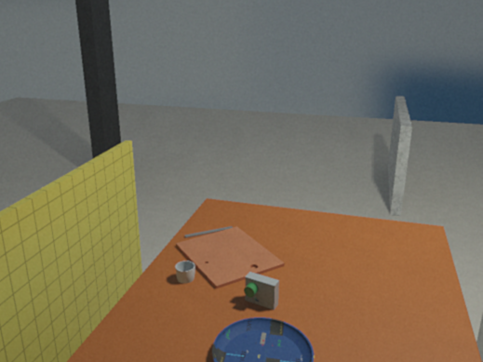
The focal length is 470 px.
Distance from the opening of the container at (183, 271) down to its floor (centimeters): 3
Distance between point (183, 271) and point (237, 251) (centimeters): 16
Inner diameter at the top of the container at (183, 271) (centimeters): 4
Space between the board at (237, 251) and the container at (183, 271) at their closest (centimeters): 2
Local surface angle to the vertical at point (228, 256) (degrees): 90
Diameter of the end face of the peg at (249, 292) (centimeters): 2
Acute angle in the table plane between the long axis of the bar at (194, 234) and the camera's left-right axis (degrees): 23
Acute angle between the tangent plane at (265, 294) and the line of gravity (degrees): 0
